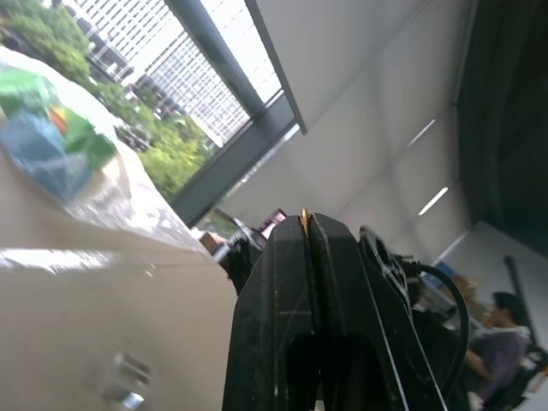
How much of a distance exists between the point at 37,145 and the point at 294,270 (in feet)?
1.63

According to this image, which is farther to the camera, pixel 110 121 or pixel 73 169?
pixel 110 121

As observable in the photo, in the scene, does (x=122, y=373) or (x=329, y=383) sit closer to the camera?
(x=329, y=383)

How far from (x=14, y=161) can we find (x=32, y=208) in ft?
0.28

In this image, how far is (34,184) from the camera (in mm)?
415

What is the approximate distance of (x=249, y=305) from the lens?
0.06m

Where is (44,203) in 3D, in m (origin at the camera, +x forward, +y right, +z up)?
(0.404, -0.275, 0.004)

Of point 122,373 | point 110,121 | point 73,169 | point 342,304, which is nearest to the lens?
point 342,304

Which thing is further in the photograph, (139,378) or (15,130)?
(15,130)

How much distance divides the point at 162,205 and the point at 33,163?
0.28 metres

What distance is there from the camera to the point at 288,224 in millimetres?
87

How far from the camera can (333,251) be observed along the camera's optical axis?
7.1cm

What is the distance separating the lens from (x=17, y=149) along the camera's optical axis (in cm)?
43.6

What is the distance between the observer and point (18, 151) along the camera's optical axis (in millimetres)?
433

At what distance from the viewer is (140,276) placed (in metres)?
0.44

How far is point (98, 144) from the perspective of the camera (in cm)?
44.5

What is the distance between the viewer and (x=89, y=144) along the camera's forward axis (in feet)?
1.45

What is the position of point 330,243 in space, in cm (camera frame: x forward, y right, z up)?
(7.3, 1.2, -0.8)

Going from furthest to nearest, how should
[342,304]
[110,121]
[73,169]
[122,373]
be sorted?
[110,121] > [73,169] > [122,373] > [342,304]

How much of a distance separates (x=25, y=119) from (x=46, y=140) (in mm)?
54

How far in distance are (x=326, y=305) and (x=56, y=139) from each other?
1.592ft

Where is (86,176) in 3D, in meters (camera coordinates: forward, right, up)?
(0.432, -0.240, 0.039)

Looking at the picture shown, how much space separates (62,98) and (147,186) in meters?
0.27
